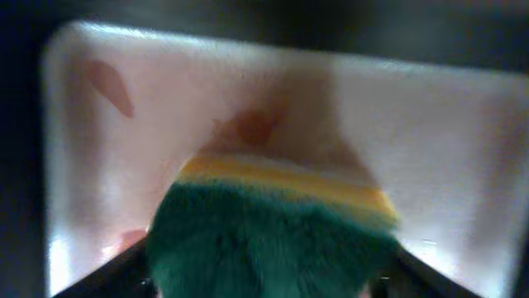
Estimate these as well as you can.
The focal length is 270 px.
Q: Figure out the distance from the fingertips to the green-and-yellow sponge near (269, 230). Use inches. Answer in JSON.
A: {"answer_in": 1}
